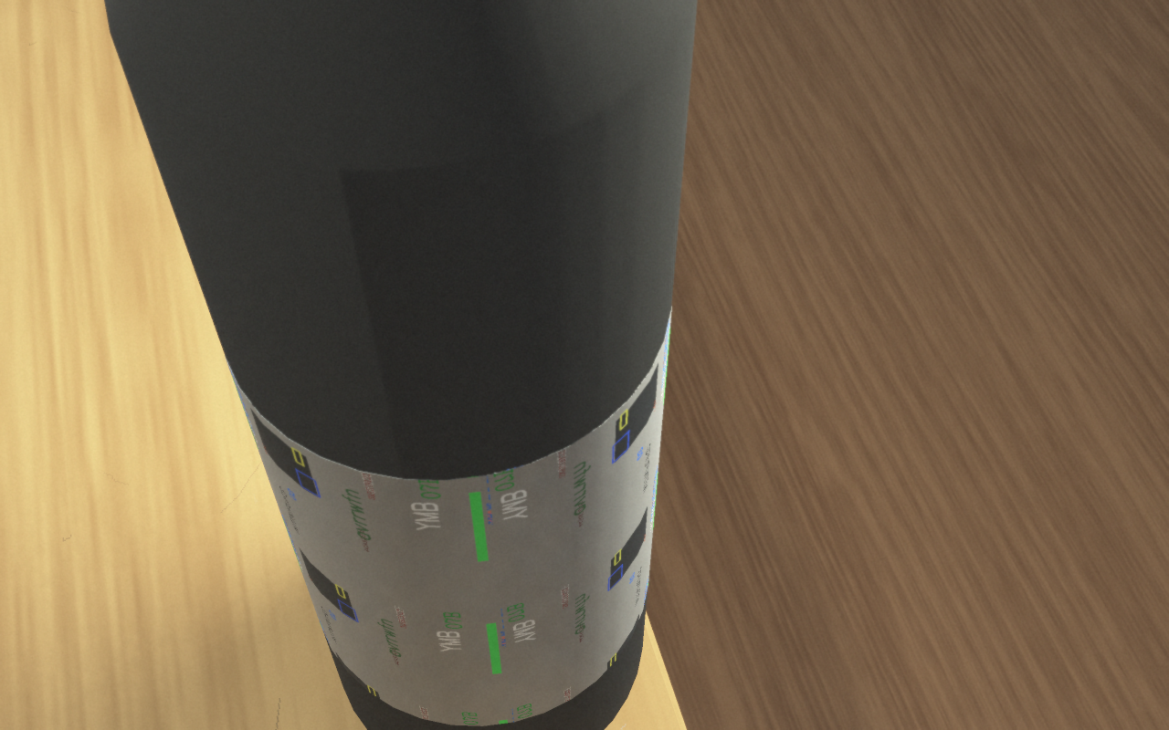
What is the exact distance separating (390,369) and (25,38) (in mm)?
404

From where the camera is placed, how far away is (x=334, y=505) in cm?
25.5

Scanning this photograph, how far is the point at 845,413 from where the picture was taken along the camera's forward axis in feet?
4.648

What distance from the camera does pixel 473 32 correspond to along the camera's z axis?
6.73 inches

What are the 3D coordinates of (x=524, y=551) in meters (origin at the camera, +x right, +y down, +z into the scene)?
(-0.012, 0.037, 0.266)

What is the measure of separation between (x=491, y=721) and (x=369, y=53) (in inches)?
8.01

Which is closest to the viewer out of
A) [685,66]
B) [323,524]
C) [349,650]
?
[685,66]

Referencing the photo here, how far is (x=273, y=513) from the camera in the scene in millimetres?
413

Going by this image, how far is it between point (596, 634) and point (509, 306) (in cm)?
13.4

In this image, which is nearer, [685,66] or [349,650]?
[685,66]

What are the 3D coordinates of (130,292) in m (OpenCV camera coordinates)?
(-0.156, -0.025, 0.464)

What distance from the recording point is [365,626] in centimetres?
29.9

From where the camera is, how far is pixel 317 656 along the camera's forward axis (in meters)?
0.385

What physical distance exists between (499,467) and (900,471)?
1.188 m

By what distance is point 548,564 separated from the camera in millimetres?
274

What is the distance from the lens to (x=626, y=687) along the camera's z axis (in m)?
0.369

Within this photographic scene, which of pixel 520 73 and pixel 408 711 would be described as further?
pixel 408 711

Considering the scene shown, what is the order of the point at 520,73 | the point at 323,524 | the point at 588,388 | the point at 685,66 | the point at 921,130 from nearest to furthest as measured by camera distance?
the point at 520,73
the point at 685,66
the point at 588,388
the point at 323,524
the point at 921,130

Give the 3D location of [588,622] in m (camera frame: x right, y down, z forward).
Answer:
(0.001, 0.059, 0.308)

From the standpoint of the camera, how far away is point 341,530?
263 mm

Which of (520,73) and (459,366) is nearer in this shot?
(520,73)

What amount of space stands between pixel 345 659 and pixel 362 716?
4.2 centimetres

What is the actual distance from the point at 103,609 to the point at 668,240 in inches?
9.54
